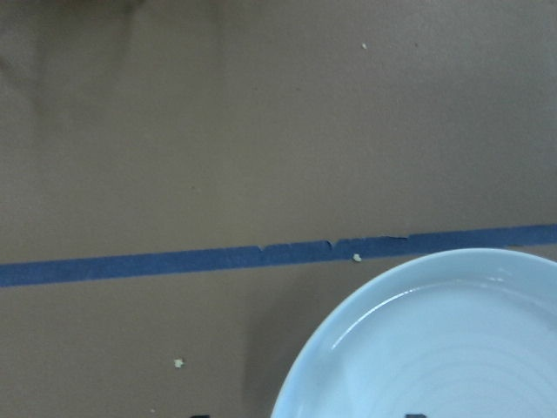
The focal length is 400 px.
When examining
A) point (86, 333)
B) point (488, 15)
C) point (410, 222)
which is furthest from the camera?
point (488, 15)

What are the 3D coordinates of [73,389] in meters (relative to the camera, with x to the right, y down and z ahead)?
(-0.084, 0.073, 0.165)

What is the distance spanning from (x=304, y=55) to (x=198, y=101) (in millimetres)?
58

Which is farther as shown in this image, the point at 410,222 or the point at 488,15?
the point at 488,15

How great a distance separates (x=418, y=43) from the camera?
21.1cm

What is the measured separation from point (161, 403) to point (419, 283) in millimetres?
120

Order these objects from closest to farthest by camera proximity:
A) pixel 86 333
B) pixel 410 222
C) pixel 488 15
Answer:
pixel 86 333 → pixel 410 222 → pixel 488 15

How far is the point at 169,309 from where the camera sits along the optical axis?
0.17 metres

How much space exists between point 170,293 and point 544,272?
163mm

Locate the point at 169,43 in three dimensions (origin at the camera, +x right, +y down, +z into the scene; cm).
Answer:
(-5.4, -8.3, 20.0)

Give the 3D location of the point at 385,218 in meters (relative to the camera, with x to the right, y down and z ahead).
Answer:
(0.050, 0.003, 0.191)

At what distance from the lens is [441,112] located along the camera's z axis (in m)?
0.20

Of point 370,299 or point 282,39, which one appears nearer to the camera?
point 370,299

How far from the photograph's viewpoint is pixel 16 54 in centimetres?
19.3

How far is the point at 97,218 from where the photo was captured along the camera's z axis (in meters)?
0.18

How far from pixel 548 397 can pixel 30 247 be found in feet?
0.78

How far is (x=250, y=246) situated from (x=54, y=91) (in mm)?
118

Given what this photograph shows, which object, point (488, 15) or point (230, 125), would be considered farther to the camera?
point (488, 15)

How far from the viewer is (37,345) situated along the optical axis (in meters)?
0.17

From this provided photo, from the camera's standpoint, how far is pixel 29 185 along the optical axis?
0.18 meters

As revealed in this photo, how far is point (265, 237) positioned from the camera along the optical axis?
0.18 m

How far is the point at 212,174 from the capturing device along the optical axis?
18.8 centimetres

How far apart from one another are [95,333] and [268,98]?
13.2 cm
